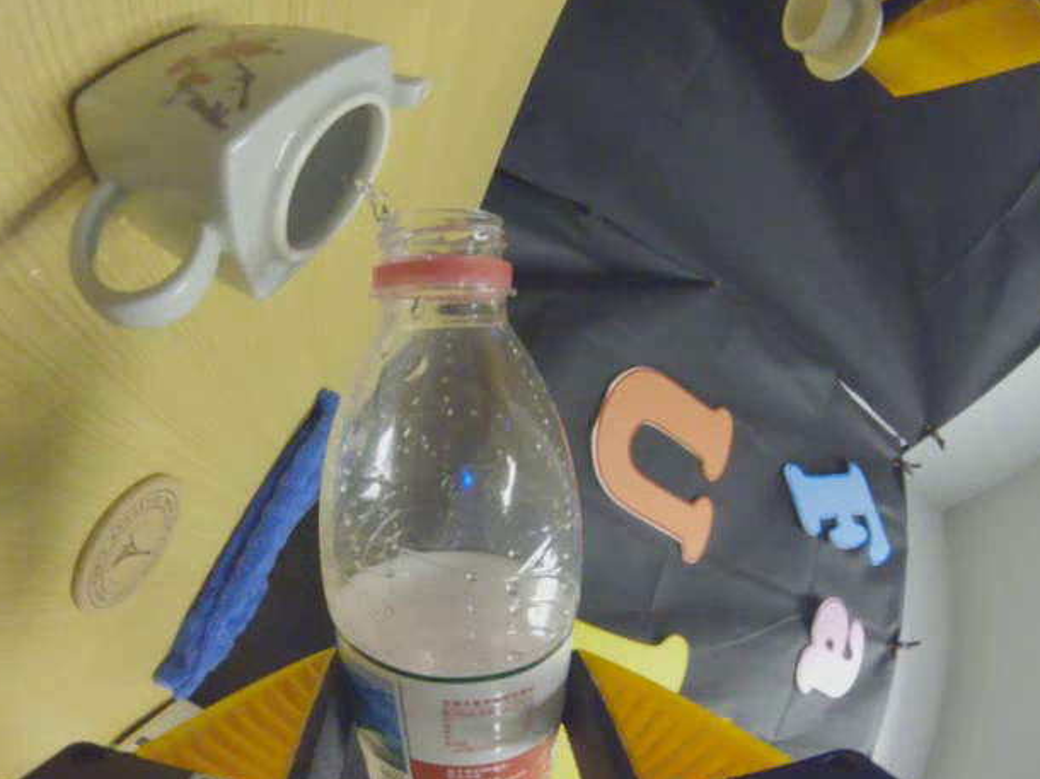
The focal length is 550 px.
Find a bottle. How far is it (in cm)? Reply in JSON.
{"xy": [452, 542], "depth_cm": 10.5}
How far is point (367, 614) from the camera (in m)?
0.11
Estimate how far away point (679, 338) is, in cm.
103.3
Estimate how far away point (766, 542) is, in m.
0.92
